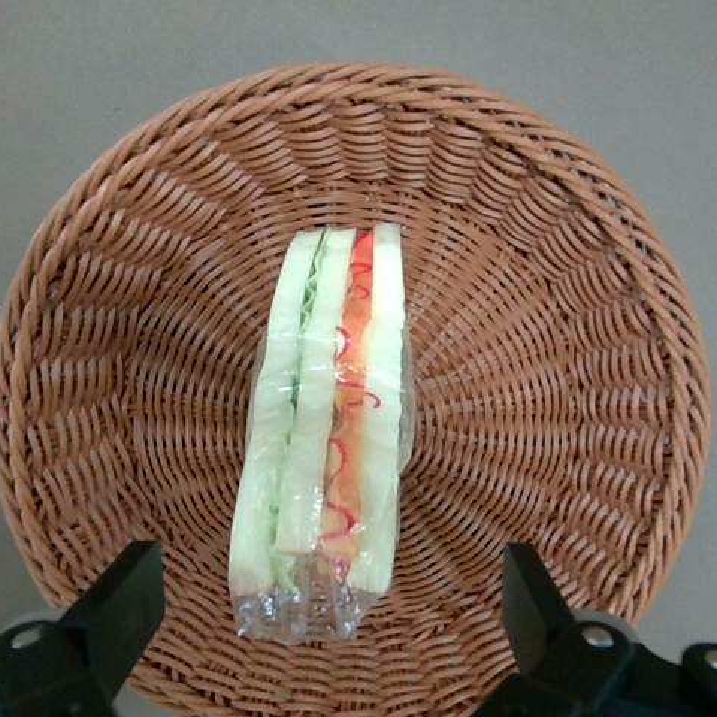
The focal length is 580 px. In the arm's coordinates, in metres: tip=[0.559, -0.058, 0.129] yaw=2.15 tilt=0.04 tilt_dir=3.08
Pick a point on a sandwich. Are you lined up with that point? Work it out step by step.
Sandwich: pixel (326, 448)
Where the gripper would land: (338, 545)
Error right in the image ≈ -0.004 m
Error up in the image ≈ 0.024 m
Image right, in the arm's axes = (cos(yaw), sin(yaw)) = (cos(2.15), sin(2.15)) = (-0.547, 0.837)
Image up, in the arm's axes = (-sin(yaw), cos(yaw)) = (-0.837, -0.547)
Move = error right × image right + error up × image up = -0.004 × (-0.547, 0.837) + 0.024 × (-0.837, -0.547) = (-0.018, -0.016) m
Target = tip + move = (0.559, -0.058) + (-0.018, -0.016) = (0.541, -0.074) m
Length of the move = √((-0.018)² + (-0.016)²) = 0.024 m
Lined up (within 0.02 m)? 0.024 ≥ 0.02, so no
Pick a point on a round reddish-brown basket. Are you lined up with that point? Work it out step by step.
Round reddish-brown basket: pixel (571, 344)
Where the gripper would land: (338, 545)
Error right in the image ≈ 0.107 m
Error up in the image ≈ 0.046 m
Image right, in the arm's axes = (cos(yaw), sin(yaw)) = (cos(2.15), sin(2.15)) = (-0.547, 0.837)
Image up, in the arm's axes = (-sin(yaw), cos(yaw)) = (-0.837, -0.547)
Move = error right × image right + error up × image up = 0.107 × (-0.547, 0.837) + 0.046 × (-0.837, -0.547) = (-0.097, 0.064) m
Target = tip + move = (0.559, -0.058) + (-0.097, 0.064) = (0.462, 0.006) m
Length of the move = √((-0.097)² + 0.064²) = 0.116 m
Lined up (within 0.02 m)? 0.116 ≥ 0.02, so no
